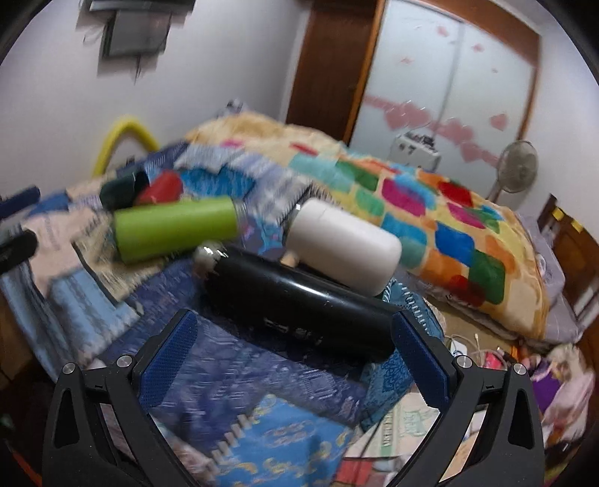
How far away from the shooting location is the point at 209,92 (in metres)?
1.412

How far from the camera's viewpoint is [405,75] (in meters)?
1.348

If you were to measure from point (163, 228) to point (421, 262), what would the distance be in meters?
0.560

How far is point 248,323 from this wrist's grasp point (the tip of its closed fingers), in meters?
0.113

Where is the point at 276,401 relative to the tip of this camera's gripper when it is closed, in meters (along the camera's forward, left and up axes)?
(0.038, 0.015, -0.094)

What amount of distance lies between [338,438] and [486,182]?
7.362 ft

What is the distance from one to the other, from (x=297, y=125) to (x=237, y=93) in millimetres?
1059

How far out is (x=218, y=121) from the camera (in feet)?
2.576

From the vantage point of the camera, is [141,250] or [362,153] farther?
[362,153]

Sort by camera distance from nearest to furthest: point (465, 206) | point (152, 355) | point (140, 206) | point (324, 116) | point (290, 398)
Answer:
1. point (152, 355)
2. point (290, 398)
3. point (140, 206)
4. point (465, 206)
5. point (324, 116)

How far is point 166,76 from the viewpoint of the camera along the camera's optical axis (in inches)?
38.89

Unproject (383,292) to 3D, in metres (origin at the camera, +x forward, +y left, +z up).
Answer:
(0.292, -0.122, -0.058)

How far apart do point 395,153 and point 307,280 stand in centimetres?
162.2

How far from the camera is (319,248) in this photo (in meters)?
0.262

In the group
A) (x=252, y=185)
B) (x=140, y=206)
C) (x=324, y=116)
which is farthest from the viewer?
(x=324, y=116)

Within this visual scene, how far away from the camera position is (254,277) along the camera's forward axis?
0.197m

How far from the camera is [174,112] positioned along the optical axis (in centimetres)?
122.9

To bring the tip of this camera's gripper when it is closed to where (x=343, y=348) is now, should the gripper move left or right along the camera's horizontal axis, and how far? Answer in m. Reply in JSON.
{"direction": "right", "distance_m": 0.045}

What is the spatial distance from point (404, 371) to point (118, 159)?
1597mm

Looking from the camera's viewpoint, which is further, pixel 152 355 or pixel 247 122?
pixel 247 122

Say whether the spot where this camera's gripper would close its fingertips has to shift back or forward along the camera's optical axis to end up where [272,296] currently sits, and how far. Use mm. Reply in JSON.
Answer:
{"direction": "forward", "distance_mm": 63}

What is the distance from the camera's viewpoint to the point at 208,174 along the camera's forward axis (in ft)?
1.915

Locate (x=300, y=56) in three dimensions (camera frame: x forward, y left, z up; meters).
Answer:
(2.042, -0.085, 2.284)

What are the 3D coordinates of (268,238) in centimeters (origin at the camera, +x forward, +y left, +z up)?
(34.3, 3.6, 1.5)

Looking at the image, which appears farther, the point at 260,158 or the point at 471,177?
the point at 471,177

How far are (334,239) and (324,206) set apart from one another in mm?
48

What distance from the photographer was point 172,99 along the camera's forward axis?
3.771ft
